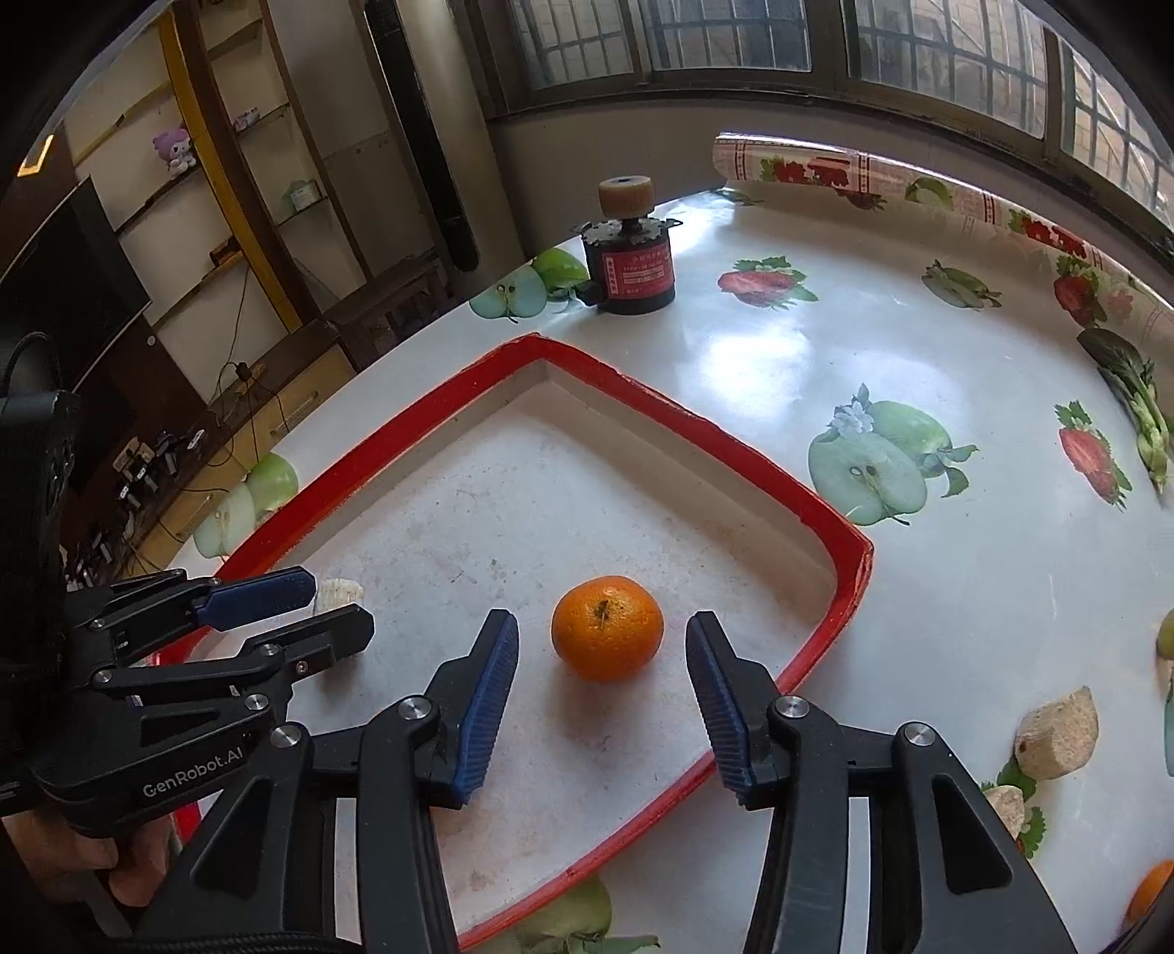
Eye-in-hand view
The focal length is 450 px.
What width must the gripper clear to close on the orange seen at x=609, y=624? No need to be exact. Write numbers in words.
Thirty-four millimetres.
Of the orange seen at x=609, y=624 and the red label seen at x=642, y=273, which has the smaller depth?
The orange.
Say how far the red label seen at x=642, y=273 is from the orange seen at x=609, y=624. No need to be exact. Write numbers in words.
Two hundred twenty-seven millimetres.
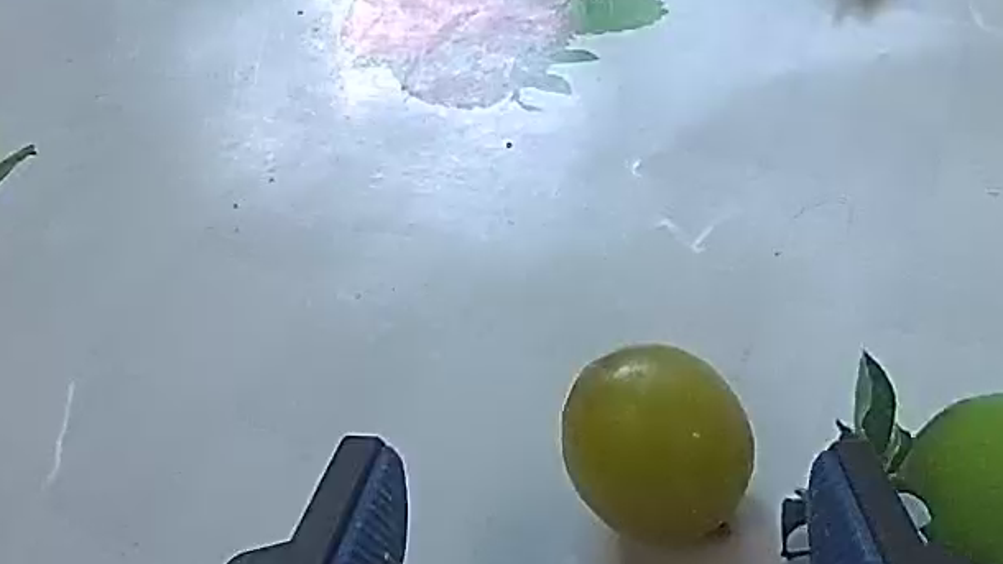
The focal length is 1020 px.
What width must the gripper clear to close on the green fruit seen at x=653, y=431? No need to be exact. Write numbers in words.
Twenty-five millimetres.
